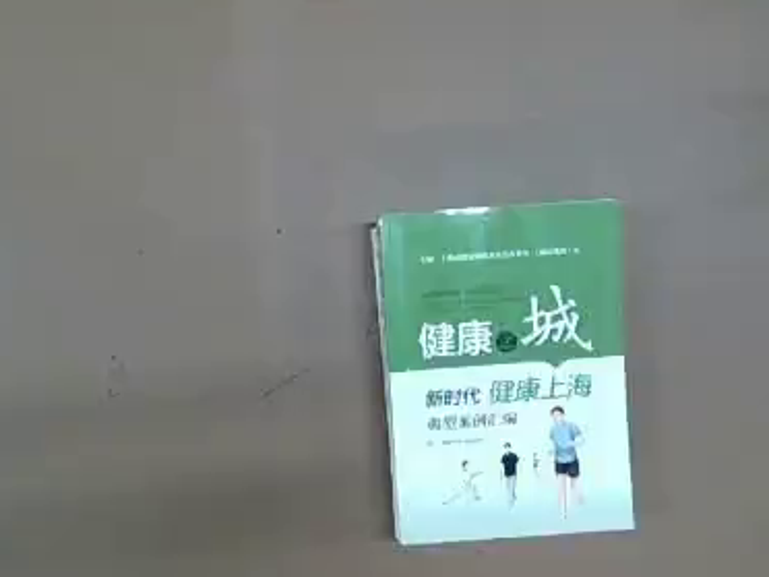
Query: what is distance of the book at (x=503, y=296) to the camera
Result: About 57.1 centimeters.
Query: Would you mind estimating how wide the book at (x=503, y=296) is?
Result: About 17.2 centimeters.
